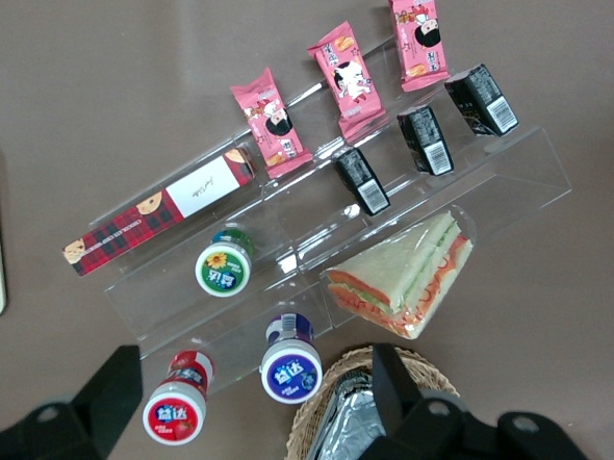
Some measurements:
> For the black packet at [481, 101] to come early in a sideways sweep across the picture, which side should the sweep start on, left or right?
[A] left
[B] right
B
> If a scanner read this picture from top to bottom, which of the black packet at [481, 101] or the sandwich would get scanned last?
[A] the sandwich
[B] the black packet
A
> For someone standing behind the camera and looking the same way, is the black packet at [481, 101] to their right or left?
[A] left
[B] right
B
